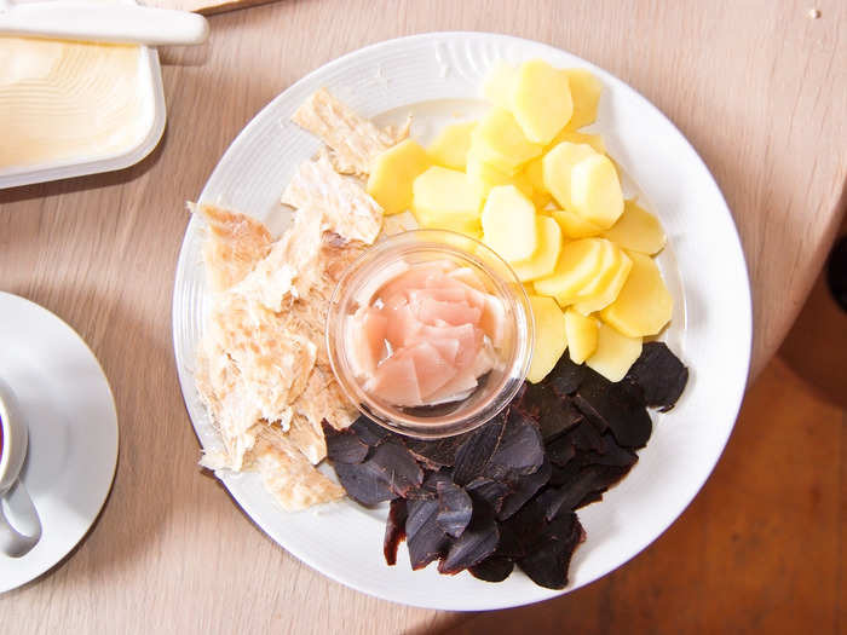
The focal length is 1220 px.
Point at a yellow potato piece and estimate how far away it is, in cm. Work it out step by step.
Location: (546, 336)
Edges: (542, 379), (549, 298)
Span in pixels = √((549 − 542)² + (379 − 298)²) = 81 px
Physical span ≈ 3.9 cm
Distance from the camera = focal length × physical span / span in pixels = 1220 × 3.9 / 81 = 58.7 cm
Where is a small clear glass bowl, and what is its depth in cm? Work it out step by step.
Location: (489, 382)
Edges: (392, 237), (477, 426)
Span in pixels = √((477 − 392)² + (426 − 237)²) = 207 px
Physical span ≈ 9.8 cm
Distance from the camera = focal length × physical span / span in pixels = 1220 × 9.8 / 207 = 57.8 cm
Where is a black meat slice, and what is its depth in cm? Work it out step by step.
Location: (580, 489)
Edges: (543, 507), (627, 467)
Span in pixels = √((627 − 543)² + (507 − 467)²) = 93 px
Physical span ≈ 4.4 cm
Distance from the camera = focal length × physical span / span in pixels = 1220 × 4.4 / 93 = 57.7 cm
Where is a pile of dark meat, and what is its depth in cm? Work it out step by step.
Location: (510, 469)
Edges: (386, 527), (684, 386)
Span in pixels = √((684 − 386)² + (527 − 386)²) = 330 px
Physical span ≈ 15.5 cm
Distance from the camera = focal length × physical span / span in pixels = 1220 × 15.5 / 330 = 57.3 cm
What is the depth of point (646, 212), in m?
0.594
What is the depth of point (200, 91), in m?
0.597
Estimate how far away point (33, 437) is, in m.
0.568
